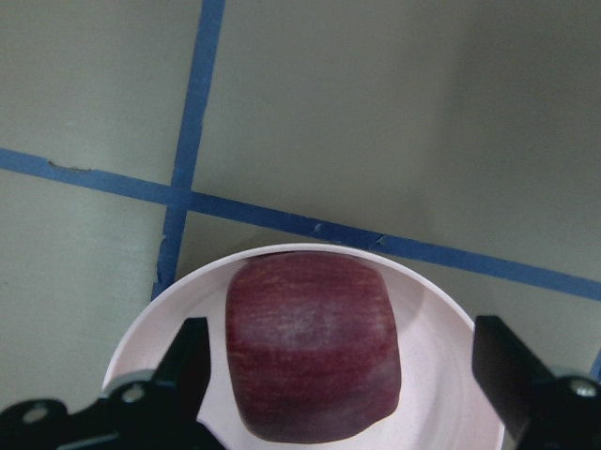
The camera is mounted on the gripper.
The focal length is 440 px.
Along the approach direction, how far must the gripper still advance to reach the plate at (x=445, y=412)?

6.3 cm

move needed by the fingertips to reach the apple, gripper frame

left: 0.9 cm, down: 0.6 cm, back: 1.1 cm

Determine the lateral and vertical displacement of the end effector required to align it with the plate in the end effector's frame.

right: 6.1 cm, down: 7.7 cm

